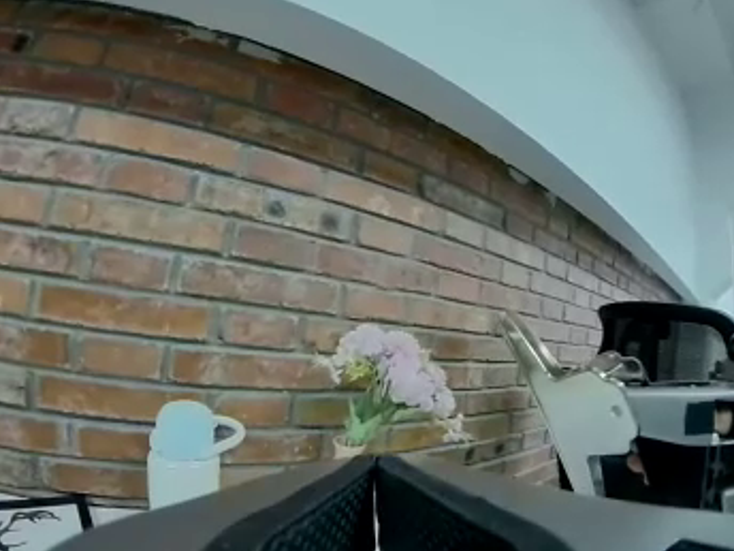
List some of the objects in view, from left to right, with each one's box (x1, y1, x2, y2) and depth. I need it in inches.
white bottle: [147, 399, 245, 508]; 11.7 in
pink flower bouquet: [322, 325, 469, 446]; 14.8 in

